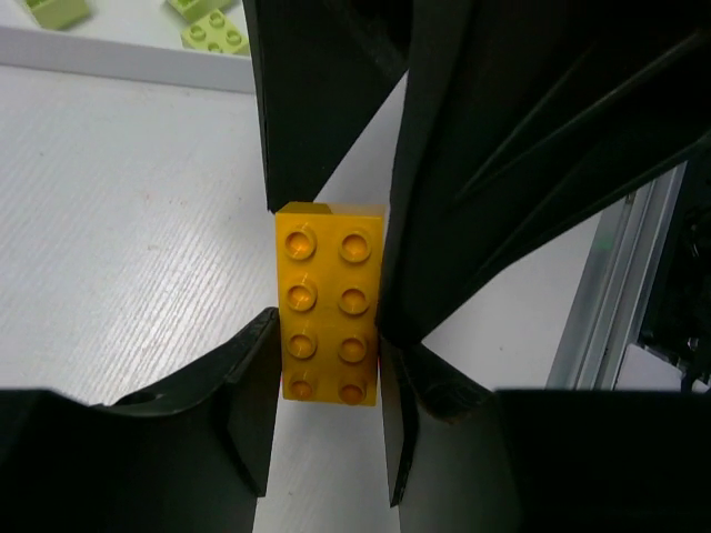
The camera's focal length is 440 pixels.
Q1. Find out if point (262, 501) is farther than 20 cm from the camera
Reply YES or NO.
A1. YES.

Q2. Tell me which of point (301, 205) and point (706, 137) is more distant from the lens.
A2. Point (301, 205).

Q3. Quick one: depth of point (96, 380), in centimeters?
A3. 25.1 cm.

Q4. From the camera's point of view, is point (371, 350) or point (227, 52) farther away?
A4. Point (227, 52).

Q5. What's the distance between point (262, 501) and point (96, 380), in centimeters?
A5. 12.1 cm.

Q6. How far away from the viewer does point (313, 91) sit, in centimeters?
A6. 14.2 cm.

